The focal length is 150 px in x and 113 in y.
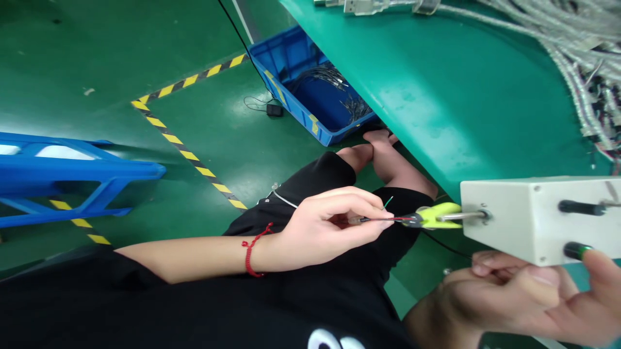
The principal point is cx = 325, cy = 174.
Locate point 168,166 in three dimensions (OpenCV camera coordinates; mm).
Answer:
(-879, -61, 851)

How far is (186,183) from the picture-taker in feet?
2.846

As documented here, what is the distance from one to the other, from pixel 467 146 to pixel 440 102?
0.078m

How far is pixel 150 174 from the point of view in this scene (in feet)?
2.791

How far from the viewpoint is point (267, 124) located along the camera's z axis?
873 millimetres

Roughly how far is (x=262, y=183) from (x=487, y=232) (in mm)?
922

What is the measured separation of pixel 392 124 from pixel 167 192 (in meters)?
1.219

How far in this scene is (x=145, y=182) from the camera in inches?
33.80

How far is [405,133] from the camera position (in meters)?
0.180

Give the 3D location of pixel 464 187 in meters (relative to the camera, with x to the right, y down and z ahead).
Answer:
(0.162, 0.021, 0.179)

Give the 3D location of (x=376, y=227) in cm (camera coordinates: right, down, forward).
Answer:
(4.7, 6.7, 14.3)

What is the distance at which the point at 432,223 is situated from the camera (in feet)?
0.481

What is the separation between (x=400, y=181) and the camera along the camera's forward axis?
497 millimetres

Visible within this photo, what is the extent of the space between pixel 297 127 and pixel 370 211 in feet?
2.895

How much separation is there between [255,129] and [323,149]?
415mm

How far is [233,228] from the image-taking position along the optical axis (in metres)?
0.301

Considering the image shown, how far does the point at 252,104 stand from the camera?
2.800ft

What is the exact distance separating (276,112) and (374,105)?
0.821 meters

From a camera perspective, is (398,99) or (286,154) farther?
(286,154)
